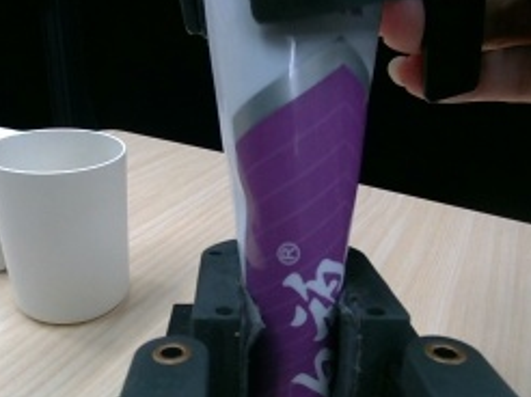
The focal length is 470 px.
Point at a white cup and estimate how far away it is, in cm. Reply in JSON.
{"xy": [78, 249], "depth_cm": 25.2}
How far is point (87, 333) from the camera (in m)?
0.27
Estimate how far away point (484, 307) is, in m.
0.32
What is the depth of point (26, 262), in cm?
25.4
